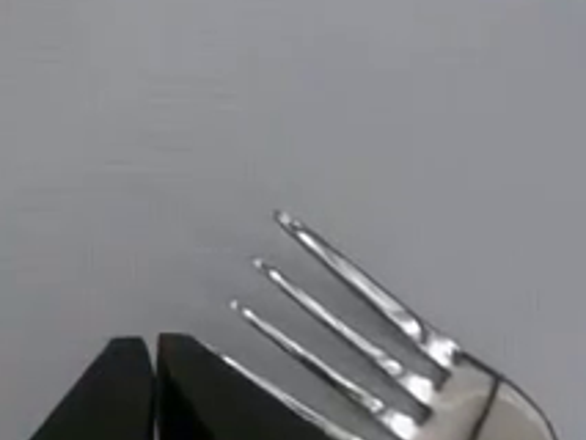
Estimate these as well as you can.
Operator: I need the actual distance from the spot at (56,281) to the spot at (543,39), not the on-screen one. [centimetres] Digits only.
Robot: 9.2
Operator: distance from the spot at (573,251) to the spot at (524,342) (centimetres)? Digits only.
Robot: 1.8
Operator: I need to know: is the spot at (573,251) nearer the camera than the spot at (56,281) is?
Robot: no
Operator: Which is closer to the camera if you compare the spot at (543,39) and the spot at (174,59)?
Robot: spot at (174,59)
